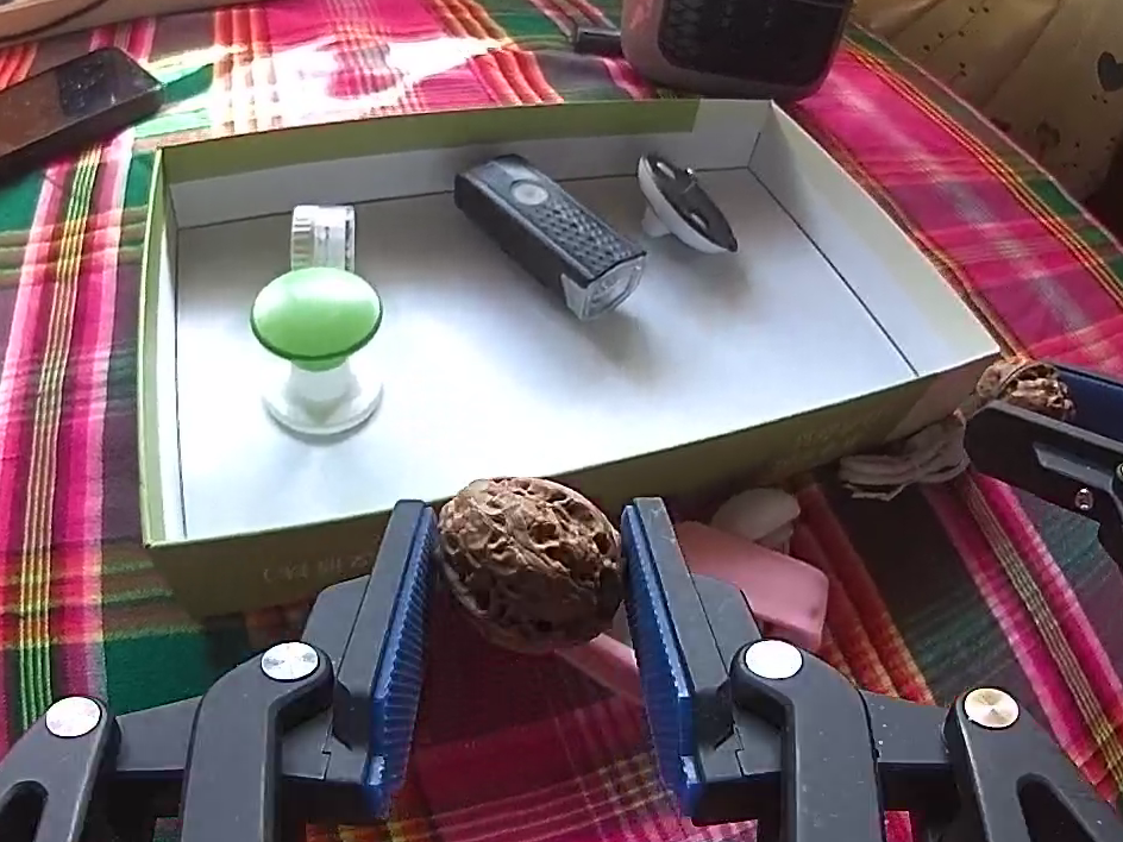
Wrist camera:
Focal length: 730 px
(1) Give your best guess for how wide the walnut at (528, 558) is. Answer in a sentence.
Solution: For the walnut at (528, 558), the width is 1 inch.
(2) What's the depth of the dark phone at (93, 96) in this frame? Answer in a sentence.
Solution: Looking through the camera, the dark phone at (93, 96) is about 11 inches away.
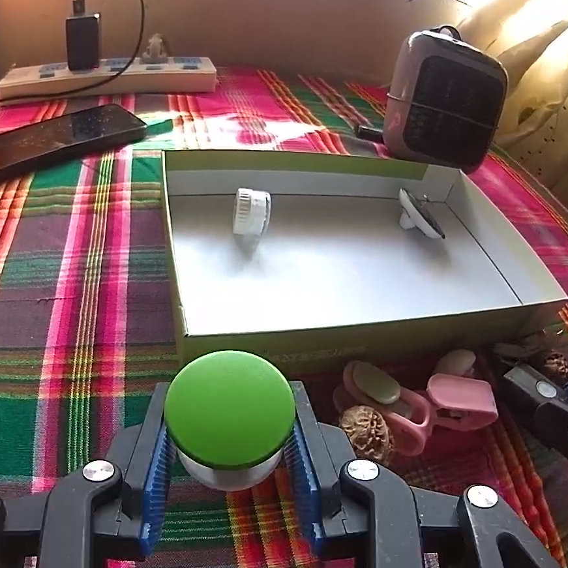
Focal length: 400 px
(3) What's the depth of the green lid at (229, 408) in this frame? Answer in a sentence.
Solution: Looking through the camera, the green lid at (229, 408) is about 4 inches away.
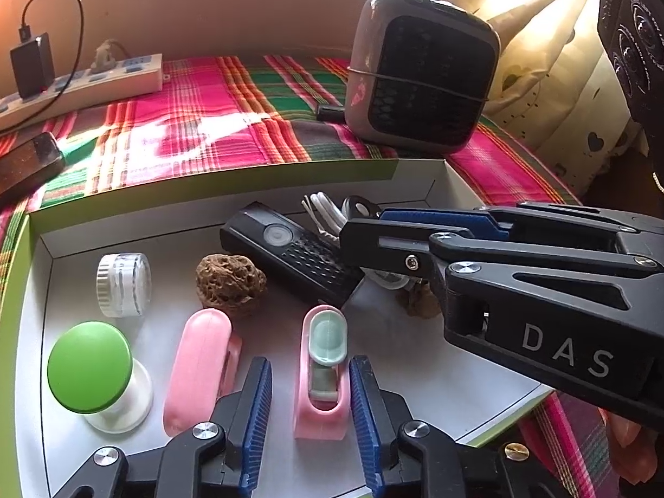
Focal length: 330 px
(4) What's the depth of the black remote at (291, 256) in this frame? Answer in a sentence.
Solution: Looking through the camera, the black remote at (291, 256) is about 6 inches away.
